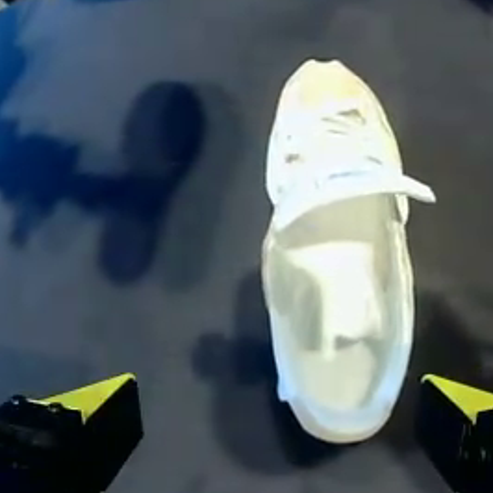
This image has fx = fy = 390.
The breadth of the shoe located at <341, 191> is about 7.9cm.
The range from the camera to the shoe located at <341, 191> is 16.3cm.
